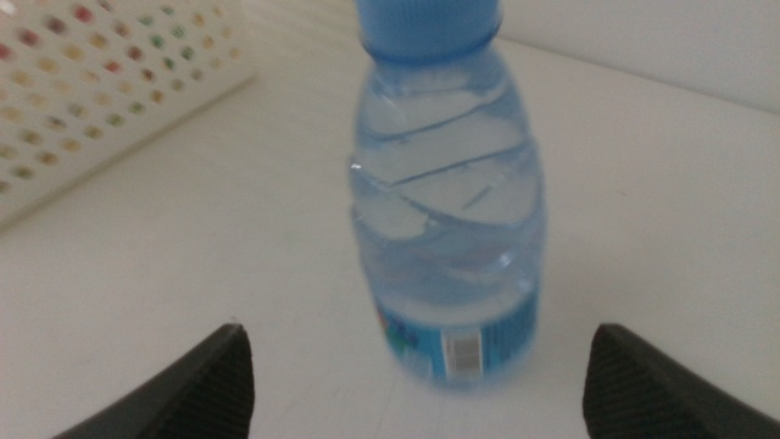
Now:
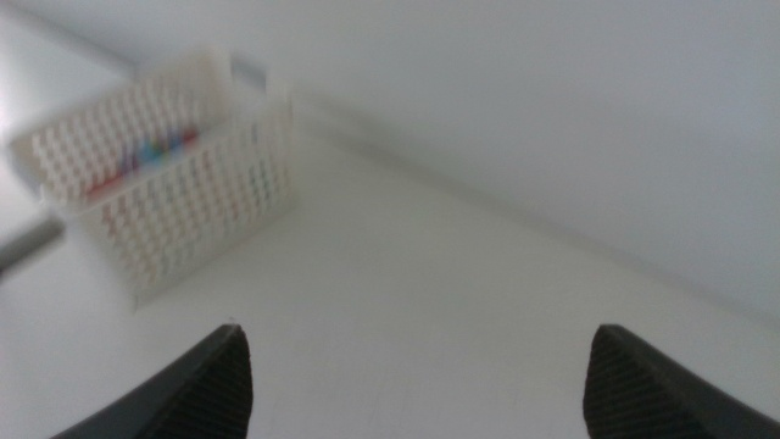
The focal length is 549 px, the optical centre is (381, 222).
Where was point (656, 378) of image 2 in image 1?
on the gripper
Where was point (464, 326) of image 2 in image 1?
[563, 289]
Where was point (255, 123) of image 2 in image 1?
out of view
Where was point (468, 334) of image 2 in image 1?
[573, 307]
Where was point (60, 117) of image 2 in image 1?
out of view
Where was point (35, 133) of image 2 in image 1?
out of view
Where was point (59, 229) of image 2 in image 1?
out of view
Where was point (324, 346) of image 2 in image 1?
[272, 337]
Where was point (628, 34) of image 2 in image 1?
out of view
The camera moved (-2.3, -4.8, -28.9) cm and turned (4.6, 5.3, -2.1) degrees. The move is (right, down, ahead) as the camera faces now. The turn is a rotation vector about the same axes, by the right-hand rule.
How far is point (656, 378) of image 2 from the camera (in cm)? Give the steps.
Same point in image 1: it moves with the camera, so can't triangulate
Depth ≈ 9.1 cm
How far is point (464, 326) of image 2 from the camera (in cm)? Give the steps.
Same point in image 1: (563, 289)
Lens distortion: small
Corrected for the turn = (563, 289) rotated by (-4.6, -5.3, 2.1) degrees = (507, 338)
Shift in x = 507 - 464 = 43 px
Pixels from centre = 507 - 381 = 126 px
Depth = (focal length · move right - pixels from centre · move ahead) / shift = (549 · (-2.3) - 126 · (-28.9)) / 43 = (-1262.7 - (-3641.4)) / 43 = 2378.7 / 43 = 55.3 cm
